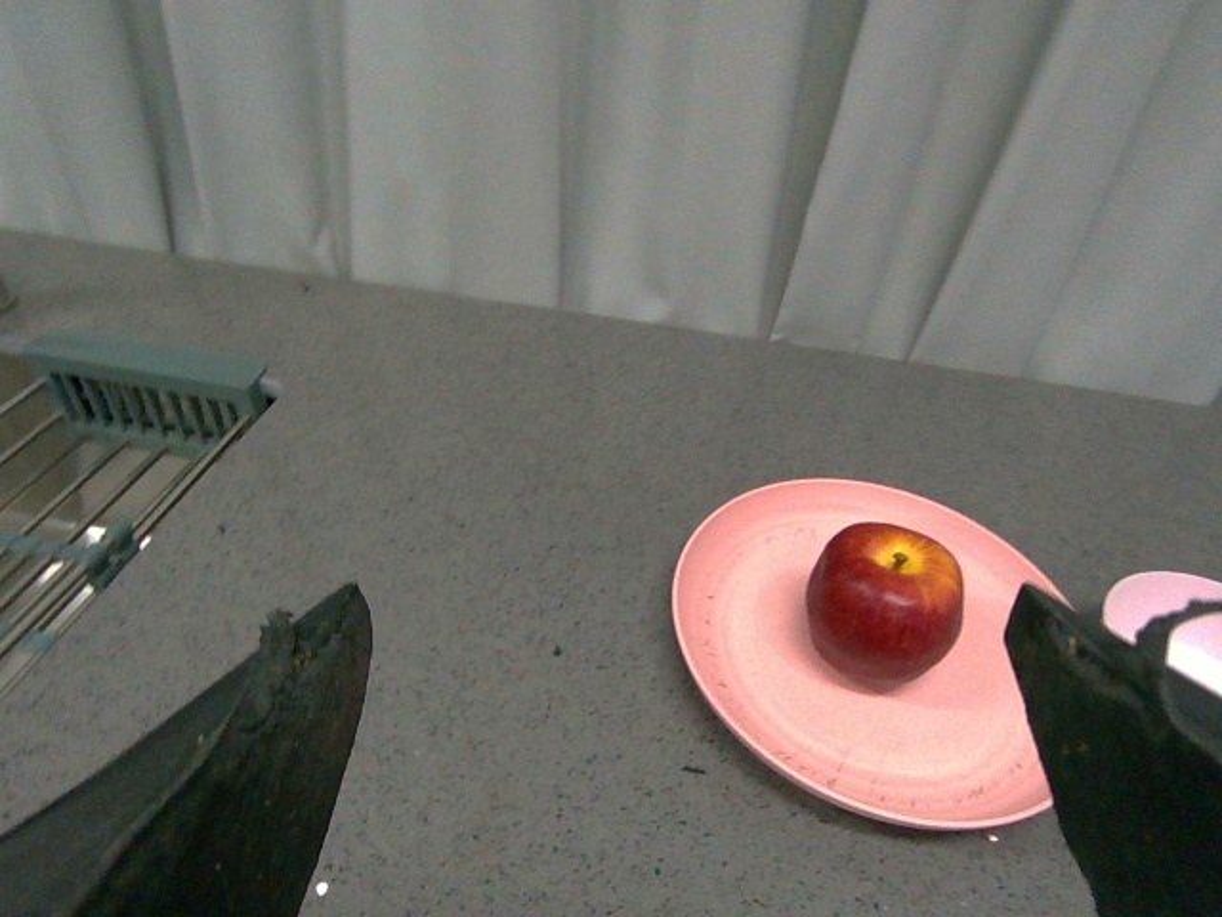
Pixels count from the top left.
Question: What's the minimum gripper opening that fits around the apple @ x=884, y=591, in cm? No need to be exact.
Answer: Close to 7 cm.

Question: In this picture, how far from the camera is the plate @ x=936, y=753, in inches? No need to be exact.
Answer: The depth is 15 in.

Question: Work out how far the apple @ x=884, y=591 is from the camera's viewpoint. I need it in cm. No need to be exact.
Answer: Roughly 36 cm from the viewpoint.

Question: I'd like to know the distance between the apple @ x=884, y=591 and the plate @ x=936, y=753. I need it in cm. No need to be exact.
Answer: About 9 cm apart.

